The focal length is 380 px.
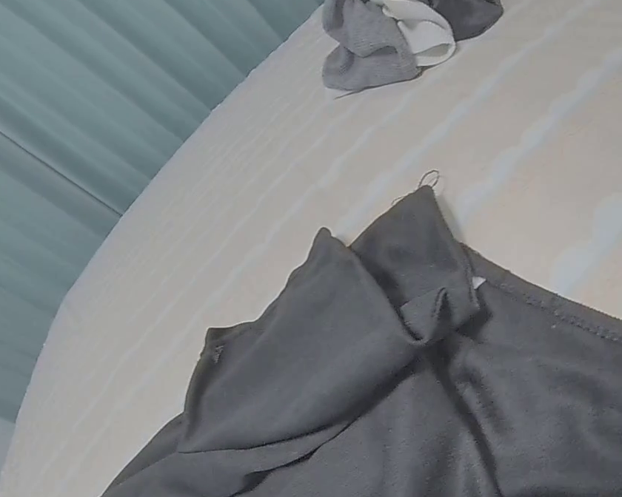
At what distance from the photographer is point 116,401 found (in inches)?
15.50

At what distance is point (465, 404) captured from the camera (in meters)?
0.126

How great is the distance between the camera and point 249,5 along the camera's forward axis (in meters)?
1.430

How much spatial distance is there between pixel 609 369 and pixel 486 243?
92mm

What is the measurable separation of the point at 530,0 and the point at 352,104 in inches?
8.36

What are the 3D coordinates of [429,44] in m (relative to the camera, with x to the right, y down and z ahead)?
(0.105, -0.197, 0.342)

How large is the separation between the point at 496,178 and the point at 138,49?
5.275ft

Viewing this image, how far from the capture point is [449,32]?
346mm

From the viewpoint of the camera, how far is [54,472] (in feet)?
1.486

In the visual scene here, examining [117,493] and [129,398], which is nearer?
[117,493]

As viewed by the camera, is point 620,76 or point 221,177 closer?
point 620,76

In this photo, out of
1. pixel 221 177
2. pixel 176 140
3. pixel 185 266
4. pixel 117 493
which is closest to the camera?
pixel 117 493

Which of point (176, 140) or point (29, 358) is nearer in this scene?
point (176, 140)

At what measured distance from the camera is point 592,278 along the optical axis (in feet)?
0.428

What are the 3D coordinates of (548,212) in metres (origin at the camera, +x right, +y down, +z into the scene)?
(0.113, -0.022, 0.166)

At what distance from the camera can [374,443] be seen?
14.0cm

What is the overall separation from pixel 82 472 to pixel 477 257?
0.478m

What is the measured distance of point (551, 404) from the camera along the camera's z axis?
0.346 feet

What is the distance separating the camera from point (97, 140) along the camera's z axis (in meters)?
1.517

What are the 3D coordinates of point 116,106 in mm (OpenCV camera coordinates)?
(-774, -589, 1476)

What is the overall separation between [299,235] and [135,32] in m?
1.504

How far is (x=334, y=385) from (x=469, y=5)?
37.2 cm

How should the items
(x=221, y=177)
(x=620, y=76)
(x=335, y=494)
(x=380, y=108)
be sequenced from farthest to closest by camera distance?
(x=221, y=177), (x=380, y=108), (x=620, y=76), (x=335, y=494)
